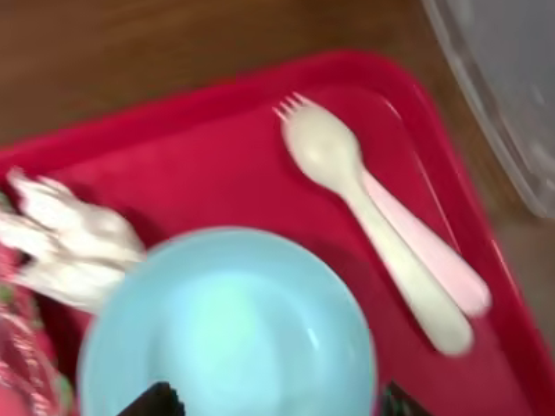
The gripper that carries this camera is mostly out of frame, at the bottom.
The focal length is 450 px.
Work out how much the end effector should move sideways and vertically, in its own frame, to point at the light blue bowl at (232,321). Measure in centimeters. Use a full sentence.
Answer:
In the gripper frame, pointing the fingers straight at the light blue bowl at (232,321) calls for a shift of 2.5 centimeters to the left and 6.4 centimeters down.
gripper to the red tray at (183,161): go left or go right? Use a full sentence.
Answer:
Measured against the claw, the red tray at (183,161) lies left.
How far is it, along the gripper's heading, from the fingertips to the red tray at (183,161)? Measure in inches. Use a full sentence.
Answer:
Ignoring sideways offset, the red tray at (183,161) is ahead of the fingertips along the tool axis by 6.9 inches.
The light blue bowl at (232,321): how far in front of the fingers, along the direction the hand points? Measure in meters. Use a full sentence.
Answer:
Only counting the approach direction, the light blue bowl at (232,321) is forward of the fingertip plane by 0.120 meters.
